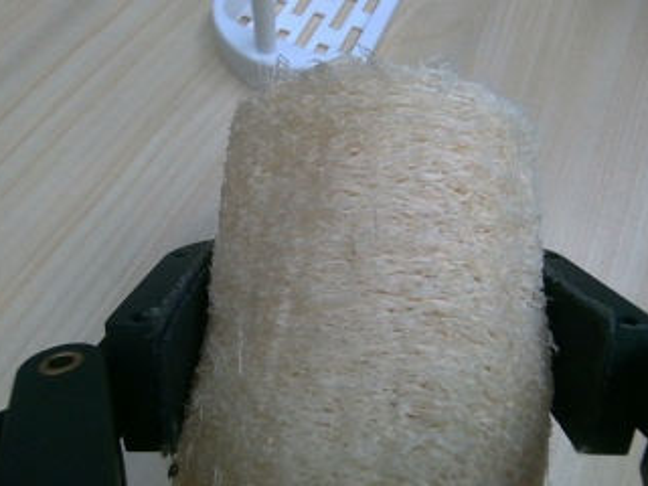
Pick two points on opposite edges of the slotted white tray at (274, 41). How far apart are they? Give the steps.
Actual size ≈ 6.5 cm
Opposite edges: (219, 43), (377, 43)
Size in pixels = 377 - 219 = 158 px
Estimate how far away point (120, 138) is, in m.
0.165
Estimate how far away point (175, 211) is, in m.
0.155
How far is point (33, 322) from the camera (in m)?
0.138
